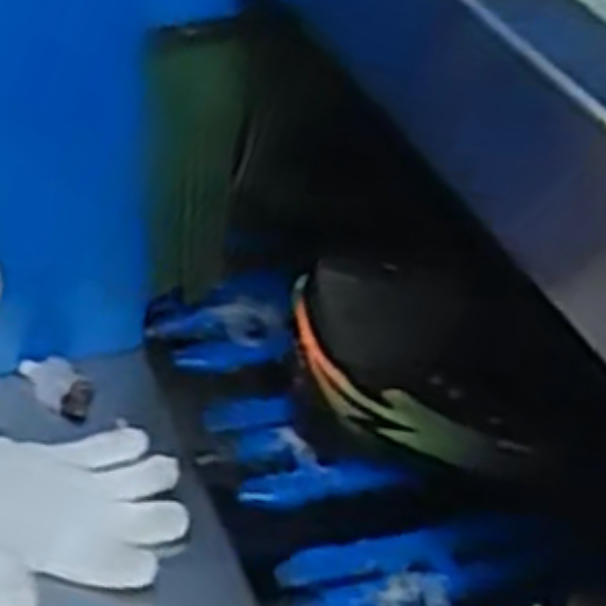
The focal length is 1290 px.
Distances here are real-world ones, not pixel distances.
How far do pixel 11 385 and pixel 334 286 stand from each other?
228 mm

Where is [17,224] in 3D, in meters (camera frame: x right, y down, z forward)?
(-0.213, -0.059, 0.947)

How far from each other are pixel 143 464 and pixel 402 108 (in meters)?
0.317

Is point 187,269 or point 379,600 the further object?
point 187,269

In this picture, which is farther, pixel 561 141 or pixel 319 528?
pixel 319 528

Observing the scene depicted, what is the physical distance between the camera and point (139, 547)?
2.401ft

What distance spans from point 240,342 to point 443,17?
0.477m

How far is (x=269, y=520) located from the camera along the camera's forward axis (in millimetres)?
826

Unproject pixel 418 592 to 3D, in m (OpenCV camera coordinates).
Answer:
(0.067, 0.170, 0.770)

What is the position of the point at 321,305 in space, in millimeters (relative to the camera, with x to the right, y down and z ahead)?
(11, 1, 805)

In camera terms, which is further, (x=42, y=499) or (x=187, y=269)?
(x=187, y=269)

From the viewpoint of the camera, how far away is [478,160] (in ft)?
1.647

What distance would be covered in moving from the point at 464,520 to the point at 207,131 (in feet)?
0.982

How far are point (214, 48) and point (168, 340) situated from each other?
23.5 centimetres

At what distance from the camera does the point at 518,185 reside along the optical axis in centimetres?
47.2

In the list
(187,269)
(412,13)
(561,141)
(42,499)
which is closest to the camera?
(561,141)

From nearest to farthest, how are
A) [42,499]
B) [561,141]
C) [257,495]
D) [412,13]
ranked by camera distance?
1. [561,141]
2. [412,13]
3. [42,499]
4. [257,495]

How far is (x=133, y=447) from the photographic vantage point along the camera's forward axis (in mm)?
778

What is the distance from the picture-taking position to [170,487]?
77.6 centimetres

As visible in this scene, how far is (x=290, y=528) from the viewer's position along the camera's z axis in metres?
0.818

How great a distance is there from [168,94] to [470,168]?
14.62 inches

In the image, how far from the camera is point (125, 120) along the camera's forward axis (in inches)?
33.94

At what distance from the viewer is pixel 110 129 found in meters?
0.870
